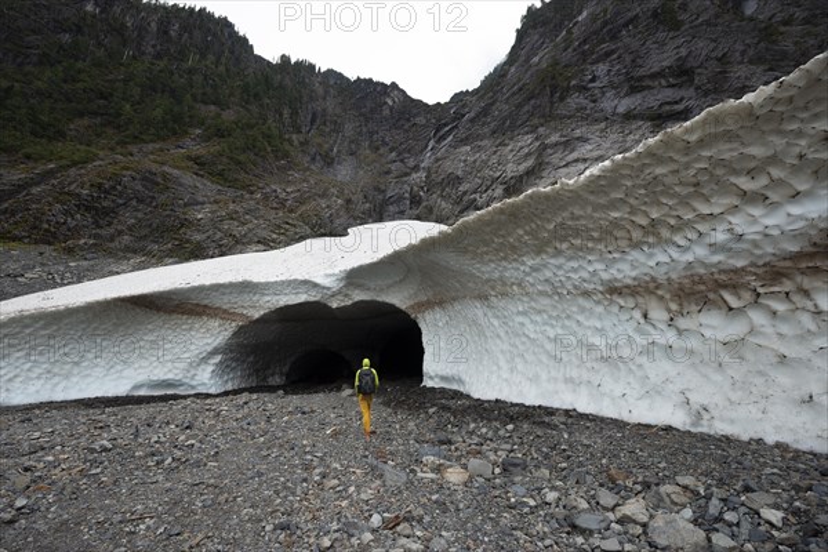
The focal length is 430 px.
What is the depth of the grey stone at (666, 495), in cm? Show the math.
Edges: (647, 492), (691, 500)
Actual size ≈ 28.5 cm
Size in the image = √((691 - 647)² + (500 - 492)²) = 45 px
Distance from the camera = focal length × actual size / size in the image = 430 × 28.5 / 45 = 272.3 cm
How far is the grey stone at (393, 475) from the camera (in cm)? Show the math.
Edges: (376, 468), (407, 478)
Actual size ≈ 25.7 cm
Size in the image = √((407 - 376)² + (478 - 468)²) = 33 px
Distance from the camera = focal length × actual size / size in the image = 430 × 25.7 / 33 = 334.9 cm
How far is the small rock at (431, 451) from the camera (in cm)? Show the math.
Edges: (418, 451), (444, 452)
Actual size ≈ 23.7 cm
Size in the image = √((444 - 418)² + (452 - 451)²) = 26 px
Distance from the camera = focal length × actual size / size in the image = 430 × 23.7 / 26 = 392.0 cm
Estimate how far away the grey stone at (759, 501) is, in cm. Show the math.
Edges: (744, 503), (775, 498)
Actual size ≈ 18.6 cm
Size in the image = √((775 - 744)² + (503 - 498)²) = 31 px
Distance from the camera = focal length × actual size / size in the image = 430 × 18.6 / 31 = 258.0 cm
